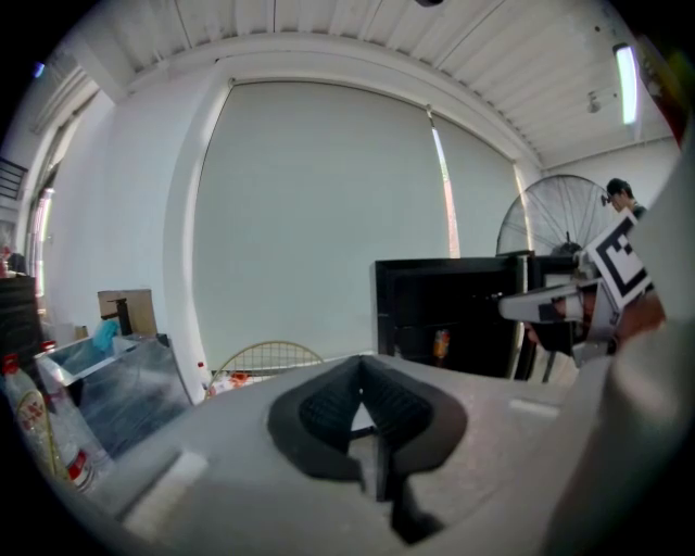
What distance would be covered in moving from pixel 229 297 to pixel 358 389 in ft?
3.04

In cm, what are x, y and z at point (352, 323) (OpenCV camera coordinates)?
(0.2, 27.8, 93.0)

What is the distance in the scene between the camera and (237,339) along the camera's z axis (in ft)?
2.53

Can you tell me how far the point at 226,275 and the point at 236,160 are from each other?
2.148ft

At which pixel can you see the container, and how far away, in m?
[440, 345], 0.560 m

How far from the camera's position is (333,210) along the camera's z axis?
86.3 centimetres

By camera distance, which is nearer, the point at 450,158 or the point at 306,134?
the point at 306,134

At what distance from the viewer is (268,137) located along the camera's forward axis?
734mm

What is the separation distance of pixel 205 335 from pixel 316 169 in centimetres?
113.2

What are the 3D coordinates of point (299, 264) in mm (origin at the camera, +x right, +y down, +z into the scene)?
(-277, -57, 837)

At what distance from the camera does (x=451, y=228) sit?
107.8 cm

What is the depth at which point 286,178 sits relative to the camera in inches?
30.90

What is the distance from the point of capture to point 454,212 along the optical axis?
108.5cm

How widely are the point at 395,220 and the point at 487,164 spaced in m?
1.39

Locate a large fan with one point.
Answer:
(559, 224)

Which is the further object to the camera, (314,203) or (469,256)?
(469,256)

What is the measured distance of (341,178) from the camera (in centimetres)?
86.0

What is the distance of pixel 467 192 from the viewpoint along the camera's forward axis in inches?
44.05
